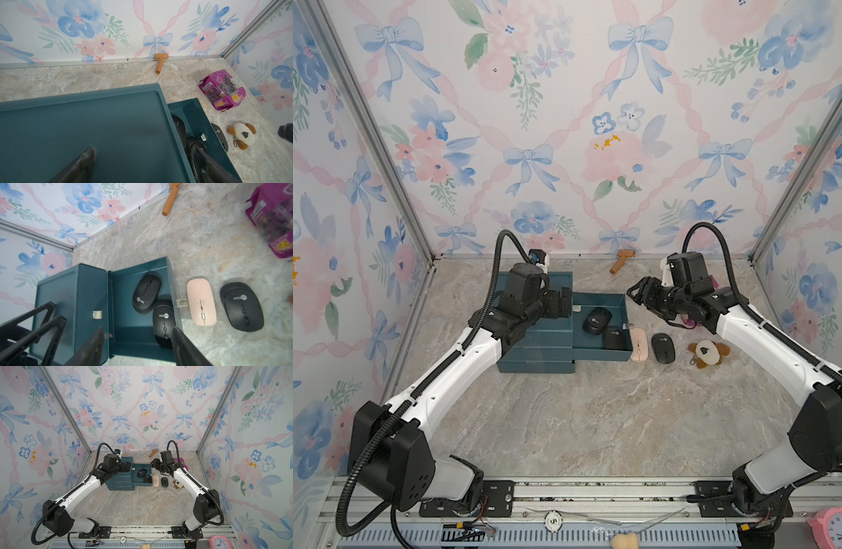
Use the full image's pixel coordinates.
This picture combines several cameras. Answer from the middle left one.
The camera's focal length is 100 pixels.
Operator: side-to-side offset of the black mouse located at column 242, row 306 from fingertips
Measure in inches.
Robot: Something like 8.5 inches right.
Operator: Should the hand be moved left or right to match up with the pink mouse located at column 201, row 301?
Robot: For the pink mouse located at column 201, row 301, it's right.
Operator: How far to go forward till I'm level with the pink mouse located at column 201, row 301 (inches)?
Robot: That'd be 5.6 inches.
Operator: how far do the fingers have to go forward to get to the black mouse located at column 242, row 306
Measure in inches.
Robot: I'd say 4.2 inches.
